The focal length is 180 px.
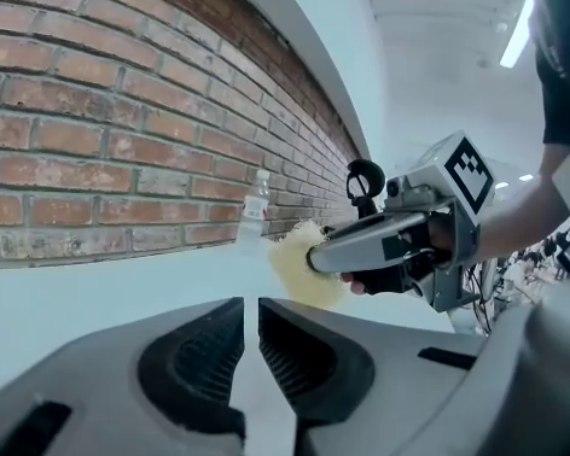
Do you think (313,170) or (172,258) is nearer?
(172,258)

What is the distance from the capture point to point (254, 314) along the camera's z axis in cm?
27.2

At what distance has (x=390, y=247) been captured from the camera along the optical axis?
0.457ft

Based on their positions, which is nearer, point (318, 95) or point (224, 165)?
point (224, 165)

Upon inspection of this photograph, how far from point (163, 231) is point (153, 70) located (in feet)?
1.083

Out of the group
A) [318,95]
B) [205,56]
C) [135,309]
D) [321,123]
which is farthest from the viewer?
[321,123]

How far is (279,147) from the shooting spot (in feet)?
1.999

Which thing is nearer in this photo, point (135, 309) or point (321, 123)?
point (135, 309)

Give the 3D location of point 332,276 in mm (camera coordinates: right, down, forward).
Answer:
(45, 45, 170)

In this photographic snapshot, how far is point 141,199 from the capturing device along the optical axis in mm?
281

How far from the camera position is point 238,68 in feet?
1.181

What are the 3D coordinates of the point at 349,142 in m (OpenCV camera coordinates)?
(0.531, -0.663, 1.356)

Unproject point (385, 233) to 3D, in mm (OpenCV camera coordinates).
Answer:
(79, 5, 139)

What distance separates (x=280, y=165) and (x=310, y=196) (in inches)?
13.86

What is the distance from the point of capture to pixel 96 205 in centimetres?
21.0

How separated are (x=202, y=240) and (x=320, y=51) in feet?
2.313

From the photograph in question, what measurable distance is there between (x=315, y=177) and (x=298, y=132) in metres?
0.308

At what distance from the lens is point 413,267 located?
7.07 inches

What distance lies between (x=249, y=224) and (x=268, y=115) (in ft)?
1.166

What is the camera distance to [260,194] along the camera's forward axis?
45.2cm

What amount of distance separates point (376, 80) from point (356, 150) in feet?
2.098

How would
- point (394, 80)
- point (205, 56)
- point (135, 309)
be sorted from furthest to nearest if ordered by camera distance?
point (394, 80) → point (205, 56) → point (135, 309)

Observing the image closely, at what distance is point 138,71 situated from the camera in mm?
187
